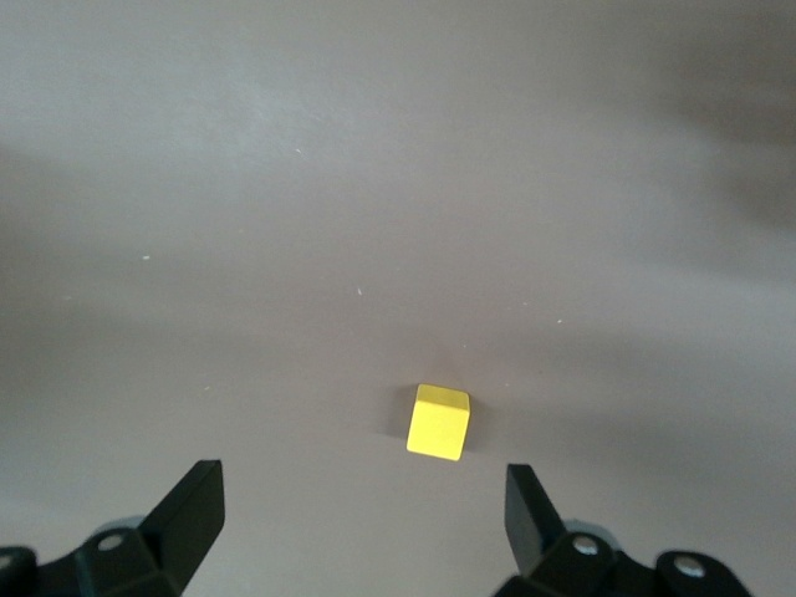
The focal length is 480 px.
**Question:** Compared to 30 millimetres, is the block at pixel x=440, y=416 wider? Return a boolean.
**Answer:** true

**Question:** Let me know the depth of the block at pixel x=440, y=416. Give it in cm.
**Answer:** 43.4 centimetres

